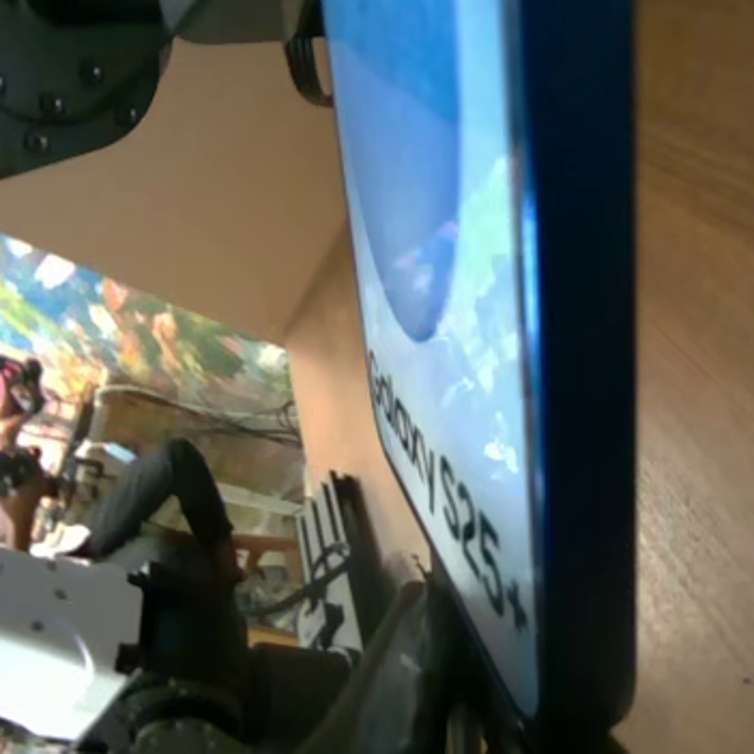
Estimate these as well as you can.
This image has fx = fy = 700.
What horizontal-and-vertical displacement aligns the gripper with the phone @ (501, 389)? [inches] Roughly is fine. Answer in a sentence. In the wrist camera view, aligning the jaws with the phone @ (501, 389) takes a move of 0 inches right and 2 inches up.
